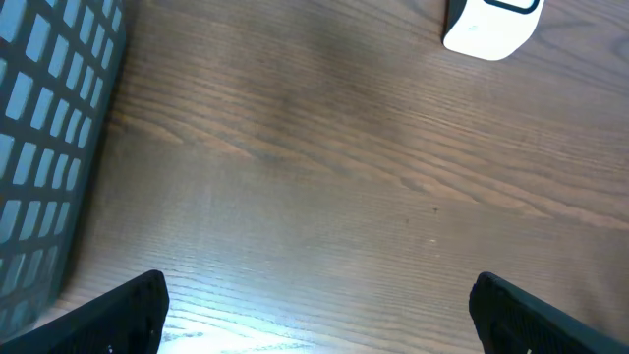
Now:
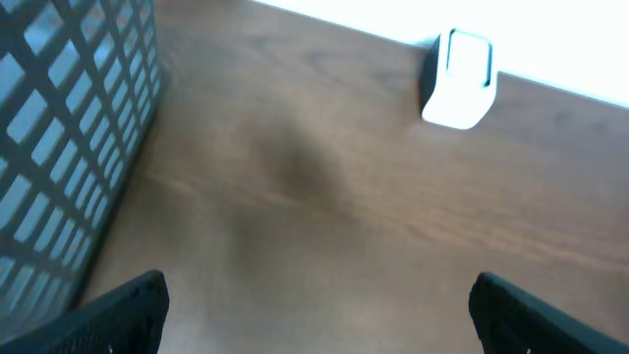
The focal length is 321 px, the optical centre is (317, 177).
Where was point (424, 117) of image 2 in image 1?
[445, 45]
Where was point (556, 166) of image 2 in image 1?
[596, 108]
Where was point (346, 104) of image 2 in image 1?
[352, 27]
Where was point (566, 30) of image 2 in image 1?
out of view
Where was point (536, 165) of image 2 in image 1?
[570, 107]
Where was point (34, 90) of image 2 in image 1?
out of view
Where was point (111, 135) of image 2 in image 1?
[61, 102]
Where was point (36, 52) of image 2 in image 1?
out of view
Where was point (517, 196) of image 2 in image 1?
[536, 144]
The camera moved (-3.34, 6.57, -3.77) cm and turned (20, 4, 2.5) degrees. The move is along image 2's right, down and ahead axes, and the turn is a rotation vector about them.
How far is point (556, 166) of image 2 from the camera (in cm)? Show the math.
Match in image 1: (596, 108)
Lens distortion: small
With the camera's turn undone = (596, 108) rotated by (-20, -4, -2.5) degrees = (554, 211)
Parallax in y = 211 - 166 = 45 px
Pixels from centre = 211 - 177 = 34 px
Depth = (focal length · move down - pixels from centre · move ahead) / parallax = (321 · 6.57 - 34 · (-3.77)) / 45 = (2108.97 - (-128.18)) / 45 = 2237.15 / 45 = 49.7 cm
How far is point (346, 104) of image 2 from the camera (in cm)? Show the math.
Match in image 1: (352, 27)
Lens distortion: small
With the camera's turn undone = (352, 27) rotated by (-20, -4, -2.5) degrees = (323, 148)
Parallax in y = 148 - 104 = 44 px
Pixels from centre = 148 - 177 = -29 px
Depth = (focal length · move down - pixels from centre · move ahead) / parallax = (321 · 6.57 - (-29) · (-3.77)) / 44 = (2108.97 - 109.33) / 44 = 1999.64 / 44 = 45.4 cm
